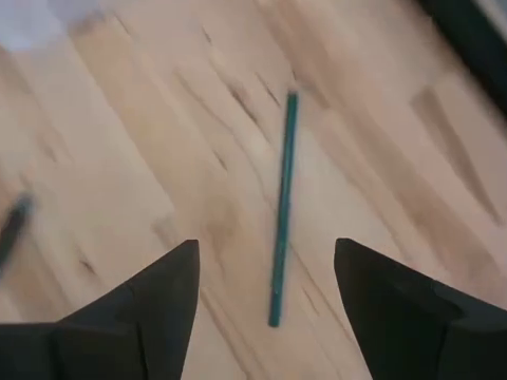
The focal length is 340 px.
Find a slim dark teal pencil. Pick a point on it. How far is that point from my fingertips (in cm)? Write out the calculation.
Where the fingertips would meet: pixel (268, 251), depth: about 10.9 cm
Slim dark teal pencil: pixel (293, 99), depth: about 24.0 cm
Forward = object depth - fingertip depth = 24.0 - 10.9 = 13.1 cm
Right of the fingertips: about 3.0 cm
Down from the fingertips: about -8.4 cm
Total distance = sqrt(forward^2 + right^2 + down^2) = sqrt(13.1^2 + 3.0^2 + (-8.4)^2) = 15.8 cm
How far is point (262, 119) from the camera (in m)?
0.24
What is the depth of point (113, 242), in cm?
23.6
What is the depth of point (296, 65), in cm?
24.3
